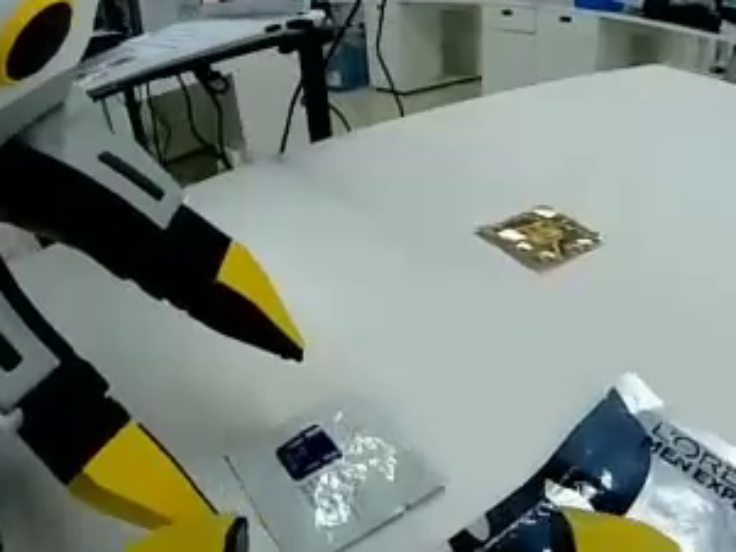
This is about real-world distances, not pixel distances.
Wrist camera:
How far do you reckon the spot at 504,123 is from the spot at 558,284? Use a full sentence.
The Euclidean distance from the spot at 504,123 to the spot at 558,284 measures 326 mm.
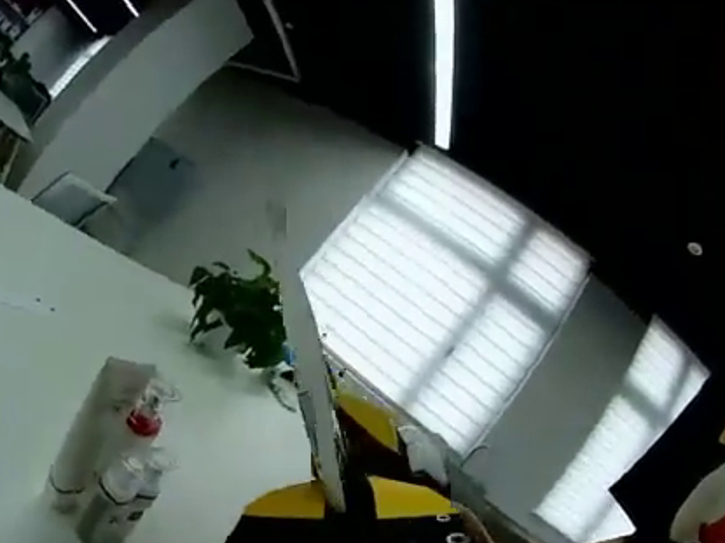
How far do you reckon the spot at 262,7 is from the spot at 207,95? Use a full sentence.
The Euclidean distance from the spot at 262,7 to the spot at 207,95 measures 1270 mm.
